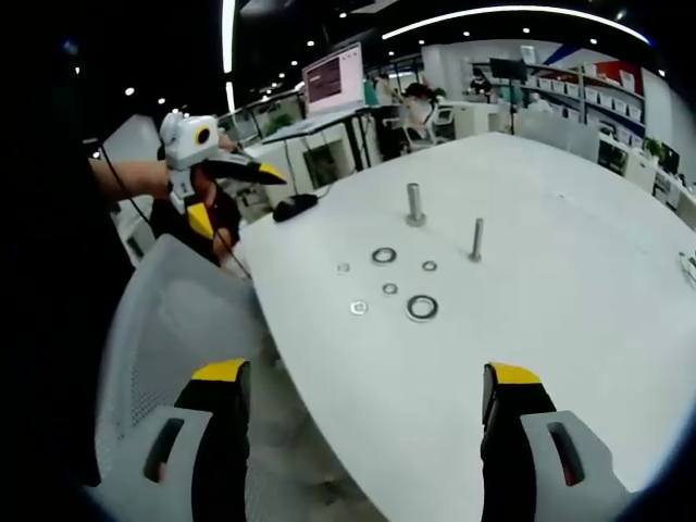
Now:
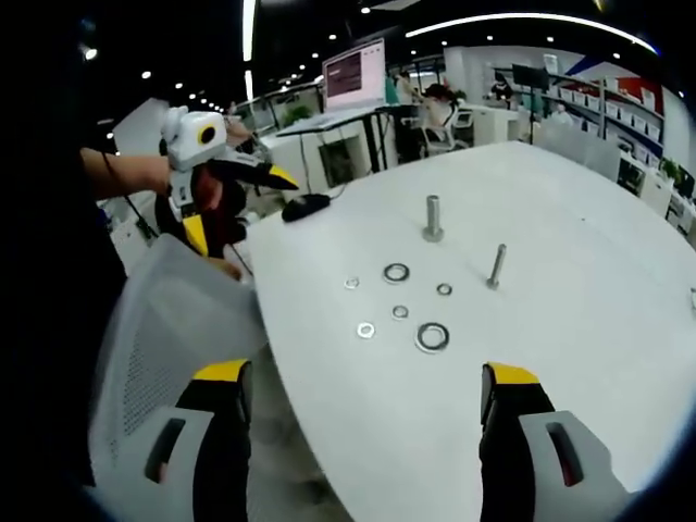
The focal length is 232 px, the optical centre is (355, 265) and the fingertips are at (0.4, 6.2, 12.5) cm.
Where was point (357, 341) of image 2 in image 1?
[351, 318]
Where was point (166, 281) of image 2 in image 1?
[167, 281]
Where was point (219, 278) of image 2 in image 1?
[217, 276]
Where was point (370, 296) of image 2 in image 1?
[360, 278]
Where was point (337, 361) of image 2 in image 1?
[334, 338]
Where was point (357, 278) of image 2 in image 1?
[347, 264]
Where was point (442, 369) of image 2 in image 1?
[433, 340]
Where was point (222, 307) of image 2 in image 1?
[221, 304]
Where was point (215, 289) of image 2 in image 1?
[214, 287]
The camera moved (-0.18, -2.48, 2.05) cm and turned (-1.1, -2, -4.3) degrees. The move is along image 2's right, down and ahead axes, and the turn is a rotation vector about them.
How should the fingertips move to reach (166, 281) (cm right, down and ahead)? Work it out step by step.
Match in image 1: (167, 281)
Lens distortion: too large to triangulate
Depth: about 21.1 cm
Right of the camera: about -23.0 cm
Down from the camera: about 1.9 cm
From the fingertips = (right, down, depth) - fingertips = (-23.0, 1.9, 21.1) - (0.4, 6.2, 12.5) = (-23.4, -4.3, 8.6) cm
Is that point where the fingertips would close? no
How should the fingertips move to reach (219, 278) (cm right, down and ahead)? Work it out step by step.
Match in image 1: (217, 276)
Lens distortion: too large to triangulate
Depth: about 28.1 cm
Right of the camera: about -19.0 cm
Down from the camera: about 1.8 cm
From the fingertips = (right, down, depth) - fingertips = (-19.0, 1.8, 28.1) - (0.4, 6.2, 12.5) = (-19.4, -4.4, 15.6) cm
Is that point where the fingertips would close? no
